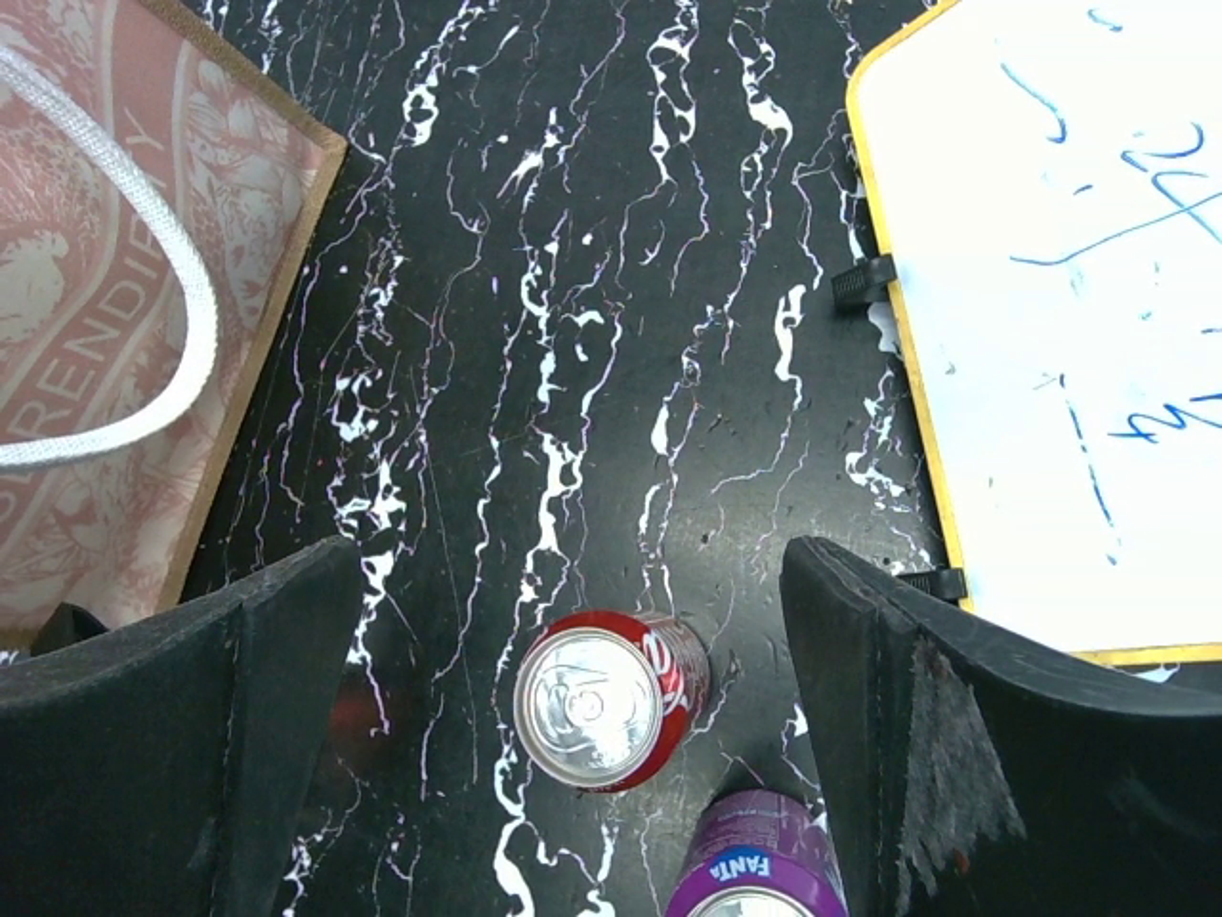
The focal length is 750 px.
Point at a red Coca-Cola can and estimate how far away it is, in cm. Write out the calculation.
Pixel: (613, 682)
Edge pixels: (605, 792), (617, 612)
Size in the image = sqrt((617 - 605)^2 + (792 - 612)^2) = 180 px
Actual size: about 6.1 cm
Distance from the camera = focal length * actual size / size in the image = 750 * 6.1 / 180 = 25.4 cm
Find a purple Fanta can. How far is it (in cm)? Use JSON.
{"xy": [760, 860], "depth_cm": 25.2}
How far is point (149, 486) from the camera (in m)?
0.42
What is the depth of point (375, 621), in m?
0.41
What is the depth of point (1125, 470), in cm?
28.1
